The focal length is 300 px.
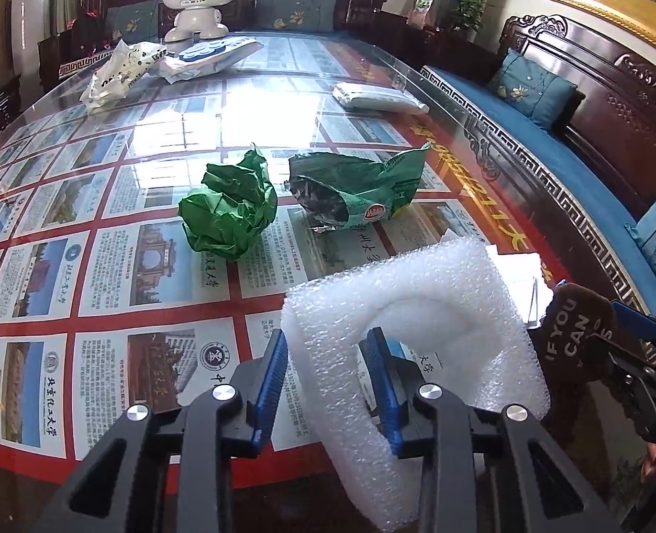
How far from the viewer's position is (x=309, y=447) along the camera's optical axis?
114 mm

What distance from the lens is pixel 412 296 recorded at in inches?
3.81

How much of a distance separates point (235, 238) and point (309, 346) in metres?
0.096

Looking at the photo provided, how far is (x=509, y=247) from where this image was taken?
232 mm

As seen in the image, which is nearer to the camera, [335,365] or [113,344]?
[335,365]

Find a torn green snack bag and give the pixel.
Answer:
(354, 189)

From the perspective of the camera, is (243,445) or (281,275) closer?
(243,445)

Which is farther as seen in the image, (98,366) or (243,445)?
(98,366)

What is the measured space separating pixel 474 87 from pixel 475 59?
258 mm

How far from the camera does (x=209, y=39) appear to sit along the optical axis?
0.652 m

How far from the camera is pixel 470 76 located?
4.106 feet

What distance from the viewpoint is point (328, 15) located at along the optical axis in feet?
4.485

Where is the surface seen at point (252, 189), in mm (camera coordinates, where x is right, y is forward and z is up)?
(-46, 173, 47)

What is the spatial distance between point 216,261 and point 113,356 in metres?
0.083

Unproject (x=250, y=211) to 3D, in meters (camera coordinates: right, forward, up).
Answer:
(-0.045, 0.168, 0.033)

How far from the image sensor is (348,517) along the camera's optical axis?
9.4 centimetres

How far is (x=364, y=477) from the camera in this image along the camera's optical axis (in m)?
0.069

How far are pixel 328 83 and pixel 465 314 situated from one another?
455mm
